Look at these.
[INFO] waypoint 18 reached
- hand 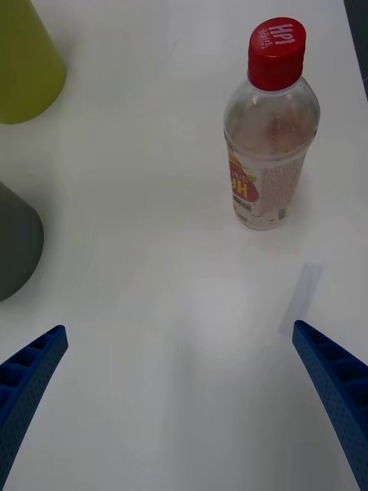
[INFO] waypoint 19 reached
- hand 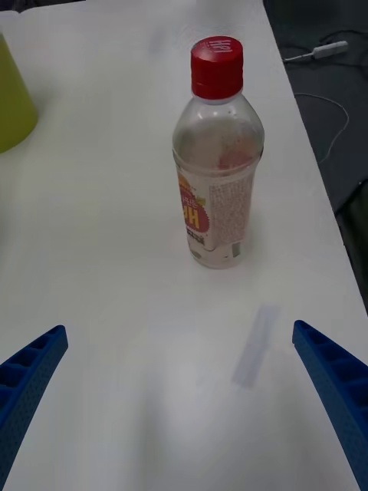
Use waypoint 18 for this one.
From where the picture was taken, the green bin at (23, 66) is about 41 centimetres away.
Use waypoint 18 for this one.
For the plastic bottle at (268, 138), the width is 6 centimetres.
